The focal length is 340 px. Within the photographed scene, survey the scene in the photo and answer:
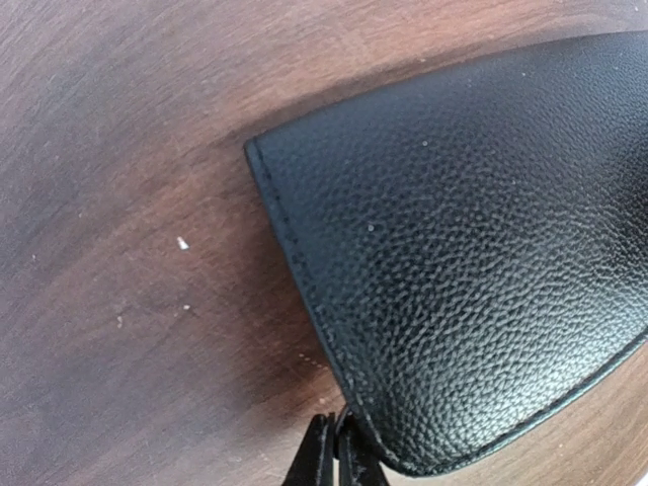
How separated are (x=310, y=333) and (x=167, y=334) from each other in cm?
5.1

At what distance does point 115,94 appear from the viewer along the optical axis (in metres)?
0.10

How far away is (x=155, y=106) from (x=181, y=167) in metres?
0.03

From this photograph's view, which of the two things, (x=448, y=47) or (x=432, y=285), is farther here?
(x=448, y=47)

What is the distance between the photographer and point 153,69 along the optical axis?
0.10 meters

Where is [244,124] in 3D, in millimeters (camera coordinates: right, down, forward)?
(-29, -43, 106)

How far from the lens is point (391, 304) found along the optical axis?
8.6 centimetres

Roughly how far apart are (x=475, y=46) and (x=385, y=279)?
10.1 centimetres

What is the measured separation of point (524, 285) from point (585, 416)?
107 millimetres

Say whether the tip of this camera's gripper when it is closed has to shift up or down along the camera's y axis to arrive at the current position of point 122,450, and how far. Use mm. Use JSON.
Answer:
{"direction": "down", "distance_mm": 30}

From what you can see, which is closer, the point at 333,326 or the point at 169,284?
the point at 333,326

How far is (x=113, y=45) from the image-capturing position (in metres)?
0.10

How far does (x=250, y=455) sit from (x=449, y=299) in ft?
0.31

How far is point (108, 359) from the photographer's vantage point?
10.6 cm

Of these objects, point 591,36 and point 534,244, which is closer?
point 534,244

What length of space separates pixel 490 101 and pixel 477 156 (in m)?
0.02

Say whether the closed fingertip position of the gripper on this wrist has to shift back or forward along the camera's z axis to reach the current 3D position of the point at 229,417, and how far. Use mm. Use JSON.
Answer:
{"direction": "forward", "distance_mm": 18}

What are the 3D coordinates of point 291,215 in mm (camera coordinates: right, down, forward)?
(-12, -11, 95)

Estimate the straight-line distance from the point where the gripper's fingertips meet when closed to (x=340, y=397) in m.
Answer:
0.02

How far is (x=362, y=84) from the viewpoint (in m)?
0.11

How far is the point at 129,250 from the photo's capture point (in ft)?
0.34

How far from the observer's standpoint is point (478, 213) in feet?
0.30

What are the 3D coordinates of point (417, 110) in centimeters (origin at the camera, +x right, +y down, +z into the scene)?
(2.7, -4.5, 9.8)

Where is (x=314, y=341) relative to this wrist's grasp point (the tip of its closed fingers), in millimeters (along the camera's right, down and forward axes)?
(-7, -23, 18)

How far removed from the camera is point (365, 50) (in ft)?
0.35
